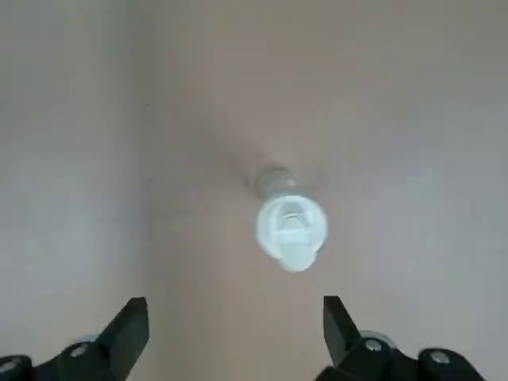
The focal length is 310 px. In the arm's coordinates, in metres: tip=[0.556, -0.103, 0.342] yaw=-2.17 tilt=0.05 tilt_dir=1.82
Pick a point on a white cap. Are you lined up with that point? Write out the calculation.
White cap: pixel (291, 226)
Where the gripper would land: (257, 194)
Offset right in the picture ~ 0.034 m
Offset up in the picture ~ 0.014 m, ignoring height (the point only appears below the landing spot because of the viewpoint)
Picture right, in the arm's axes = (cos(yaw), sin(yaw)) = (cos(-2.17), sin(-2.17)) = (-0.564, -0.826)
Picture up, in the arm's axes = (-sin(yaw), cos(yaw)) = (0.826, -0.564)
Move = offset right * picture right + offset up * picture up = 0.034 * (-0.564, -0.826) + 0.014 * (0.826, -0.564) = (-0.008, -0.036) m
Target = tip + move = (0.556, -0.103) + (-0.008, -0.036) = (0.548, -0.139) m
Length of the move = sqrt((-0.008)**2 + (-0.036)**2) = 0.037 m
Lined up (within 0.02 m)? 0.037 >= 0.02, so no
